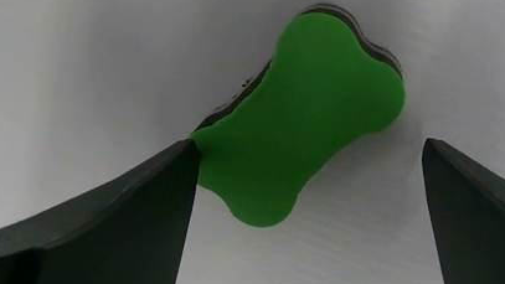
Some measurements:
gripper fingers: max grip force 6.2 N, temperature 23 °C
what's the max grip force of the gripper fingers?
the max grip force is 6.2 N.
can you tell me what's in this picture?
a green bone-shaped object with a dark edge sits on a plain grey surface, with two dark gripper fingers at the sides.
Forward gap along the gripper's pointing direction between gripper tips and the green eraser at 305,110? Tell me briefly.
8 millimetres.
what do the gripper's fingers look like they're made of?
dark plastic or rubber
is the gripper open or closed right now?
the gripper is open.
